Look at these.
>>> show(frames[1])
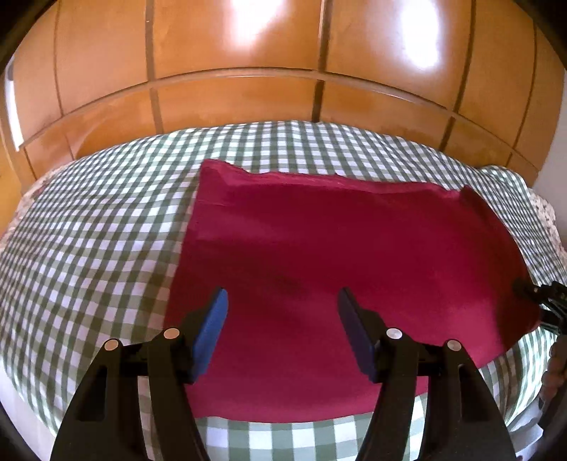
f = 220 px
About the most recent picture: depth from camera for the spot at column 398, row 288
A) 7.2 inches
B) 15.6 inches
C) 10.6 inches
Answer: A) 7.2 inches
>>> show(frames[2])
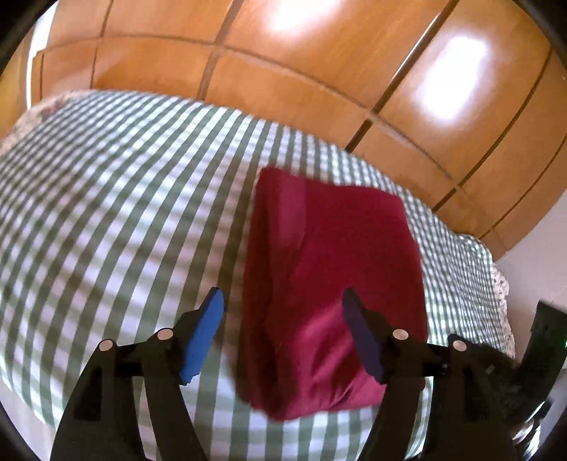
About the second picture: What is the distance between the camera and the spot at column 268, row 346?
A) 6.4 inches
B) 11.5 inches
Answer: A) 6.4 inches
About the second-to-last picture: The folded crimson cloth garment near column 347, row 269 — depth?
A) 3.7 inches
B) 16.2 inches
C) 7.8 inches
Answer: C) 7.8 inches
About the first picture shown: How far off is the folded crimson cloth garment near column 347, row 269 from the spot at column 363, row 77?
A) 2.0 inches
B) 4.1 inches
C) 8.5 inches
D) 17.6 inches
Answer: D) 17.6 inches
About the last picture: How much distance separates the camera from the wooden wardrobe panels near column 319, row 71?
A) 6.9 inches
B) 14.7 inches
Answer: B) 14.7 inches
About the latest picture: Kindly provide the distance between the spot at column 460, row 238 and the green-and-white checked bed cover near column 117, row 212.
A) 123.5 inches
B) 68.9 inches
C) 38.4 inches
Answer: C) 38.4 inches
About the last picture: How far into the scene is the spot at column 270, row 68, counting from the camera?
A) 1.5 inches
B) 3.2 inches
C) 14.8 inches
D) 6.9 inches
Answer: C) 14.8 inches
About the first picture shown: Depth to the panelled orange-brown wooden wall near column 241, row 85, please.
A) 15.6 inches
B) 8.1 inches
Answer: A) 15.6 inches
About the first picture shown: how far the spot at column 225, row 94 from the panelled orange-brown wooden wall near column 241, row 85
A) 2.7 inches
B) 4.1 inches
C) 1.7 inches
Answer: C) 1.7 inches
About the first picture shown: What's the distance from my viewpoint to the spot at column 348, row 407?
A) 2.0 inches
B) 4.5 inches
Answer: B) 4.5 inches
